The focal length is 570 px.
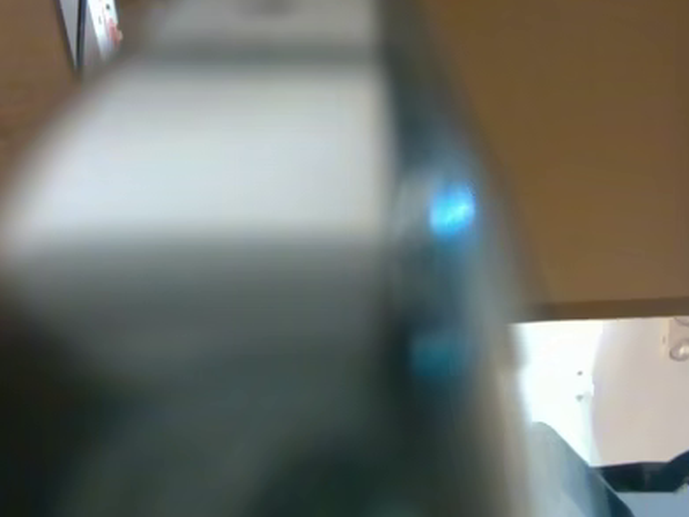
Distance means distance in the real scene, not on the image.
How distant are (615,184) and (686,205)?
0.114 meters

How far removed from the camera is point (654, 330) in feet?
8.831

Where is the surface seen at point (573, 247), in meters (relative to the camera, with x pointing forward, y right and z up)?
(0.936, 0.373, 0.018)

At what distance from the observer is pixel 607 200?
0.906m

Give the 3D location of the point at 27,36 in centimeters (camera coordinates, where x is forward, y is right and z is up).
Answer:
(40.5, -23.1, 16.1)

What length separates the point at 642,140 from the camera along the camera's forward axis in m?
0.873

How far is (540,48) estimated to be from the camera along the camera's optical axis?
84.0cm

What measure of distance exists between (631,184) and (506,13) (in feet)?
1.081

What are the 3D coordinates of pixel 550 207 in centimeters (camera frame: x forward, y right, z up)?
(92.0, 33.0, 8.2)

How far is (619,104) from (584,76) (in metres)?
0.070

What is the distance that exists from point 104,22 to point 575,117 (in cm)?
68.3

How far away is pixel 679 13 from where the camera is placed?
0.814 metres

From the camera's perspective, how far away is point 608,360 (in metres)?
2.753

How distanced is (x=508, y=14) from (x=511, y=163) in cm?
22.0

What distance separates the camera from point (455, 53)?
0.852 metres

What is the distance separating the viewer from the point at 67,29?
45.9cm

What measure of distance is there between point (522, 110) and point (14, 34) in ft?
2.301

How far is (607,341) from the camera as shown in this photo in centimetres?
272.3
